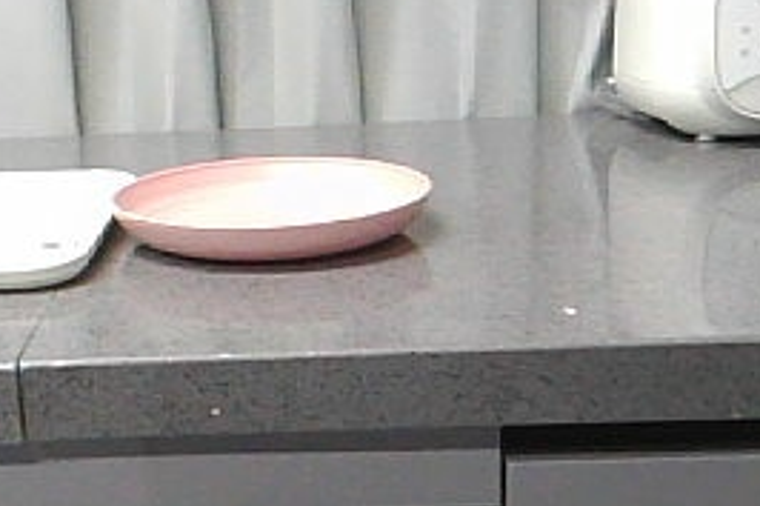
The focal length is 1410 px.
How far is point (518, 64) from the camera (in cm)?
126.0
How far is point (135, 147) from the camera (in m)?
1.214
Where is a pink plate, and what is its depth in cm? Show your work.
Position in the image: (201, 192)
Edge pixels: (115, 210), (418, 210)
Span in pixels = 418 − 115 = 303 px
Actual span ≈ 19.4 cm
Depth = focal length × actual span ÷ span in pixels = 1410 × 19.4 ÷ 303 = 90.3 cm
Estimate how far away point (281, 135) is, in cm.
123.0
